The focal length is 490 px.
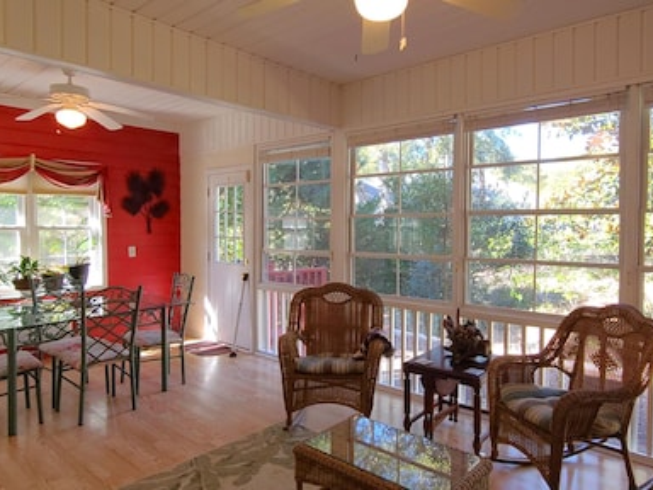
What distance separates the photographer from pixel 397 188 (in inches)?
160

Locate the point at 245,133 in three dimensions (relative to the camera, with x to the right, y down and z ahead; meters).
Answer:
(-0.87, -1.21, 5.41)

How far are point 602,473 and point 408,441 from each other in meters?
1.32

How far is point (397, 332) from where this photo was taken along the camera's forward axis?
413cm

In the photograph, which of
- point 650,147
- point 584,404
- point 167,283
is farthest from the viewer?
point 167,283

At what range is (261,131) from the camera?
5217 millimetres

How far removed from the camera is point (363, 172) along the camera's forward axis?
4.32 m

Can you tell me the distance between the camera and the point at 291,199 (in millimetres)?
5004

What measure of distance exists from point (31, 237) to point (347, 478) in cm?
456

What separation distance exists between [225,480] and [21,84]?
4.02 metres

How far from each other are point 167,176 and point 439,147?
12.2ft

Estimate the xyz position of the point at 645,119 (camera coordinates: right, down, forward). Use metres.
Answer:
(1.87, -0.73, 2.82)

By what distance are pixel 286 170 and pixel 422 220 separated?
1.75 metres

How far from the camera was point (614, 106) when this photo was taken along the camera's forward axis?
9.53 feet

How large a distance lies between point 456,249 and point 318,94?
69.5 inches

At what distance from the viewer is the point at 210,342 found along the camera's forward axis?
5860mm

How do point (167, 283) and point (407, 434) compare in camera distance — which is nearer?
point (407, 434)

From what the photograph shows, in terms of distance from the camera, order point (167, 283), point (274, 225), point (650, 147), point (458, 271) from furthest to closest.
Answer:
point (167, 283), point (274, 225), point (458, 271), point (650, 147)

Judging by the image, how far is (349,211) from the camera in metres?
4.41

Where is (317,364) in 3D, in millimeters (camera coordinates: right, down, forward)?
(-56, 779, 3216)

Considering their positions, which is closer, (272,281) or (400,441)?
(400,441)

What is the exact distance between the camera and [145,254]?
6028mm

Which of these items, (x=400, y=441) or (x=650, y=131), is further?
(x=650, y=131)
